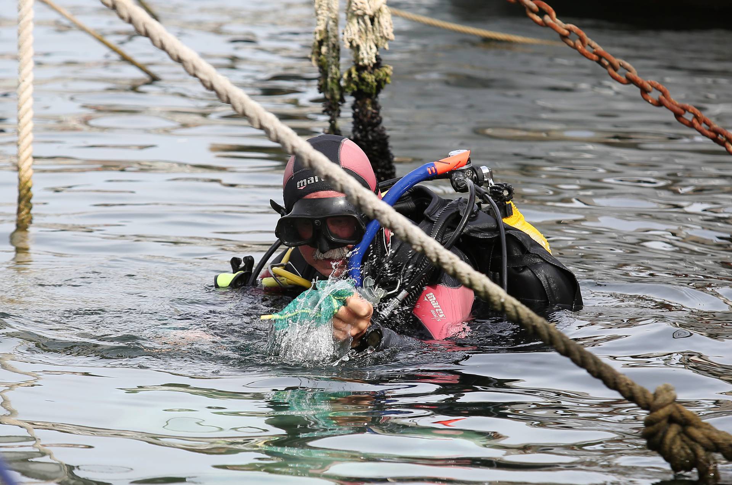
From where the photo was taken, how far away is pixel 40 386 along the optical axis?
6180 mm

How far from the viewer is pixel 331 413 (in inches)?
225

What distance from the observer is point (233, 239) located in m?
11.5

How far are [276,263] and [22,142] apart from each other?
10.5 feet

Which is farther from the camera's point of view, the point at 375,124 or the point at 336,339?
the point at 375,124

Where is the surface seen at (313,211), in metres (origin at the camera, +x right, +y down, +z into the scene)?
(-0.21, -0.12, 6.87)

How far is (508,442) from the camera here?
5305mm

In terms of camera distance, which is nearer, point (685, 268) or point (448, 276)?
point (448, 276)

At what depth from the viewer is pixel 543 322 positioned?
477 cm

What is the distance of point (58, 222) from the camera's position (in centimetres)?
1203

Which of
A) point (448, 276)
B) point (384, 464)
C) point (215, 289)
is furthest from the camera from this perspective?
point (215, 289)

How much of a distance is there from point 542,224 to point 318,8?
3.20 metres

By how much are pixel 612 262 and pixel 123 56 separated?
388 inches

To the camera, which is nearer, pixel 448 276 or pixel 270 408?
pixel 270 408

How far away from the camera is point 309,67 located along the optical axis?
84.9 ft

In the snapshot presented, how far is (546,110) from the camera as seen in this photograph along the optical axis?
19828mm

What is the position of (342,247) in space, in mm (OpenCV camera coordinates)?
(-95, 21, 7039)

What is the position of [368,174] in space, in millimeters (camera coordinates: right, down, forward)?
(11, -294, 7324)

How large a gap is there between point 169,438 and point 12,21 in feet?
96.1

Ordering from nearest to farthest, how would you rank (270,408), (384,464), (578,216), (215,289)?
(384,464)
(270,408)
(215,289)
(578,216)

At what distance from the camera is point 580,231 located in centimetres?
1152

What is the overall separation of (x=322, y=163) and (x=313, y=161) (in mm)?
28

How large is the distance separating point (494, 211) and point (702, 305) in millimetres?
1568
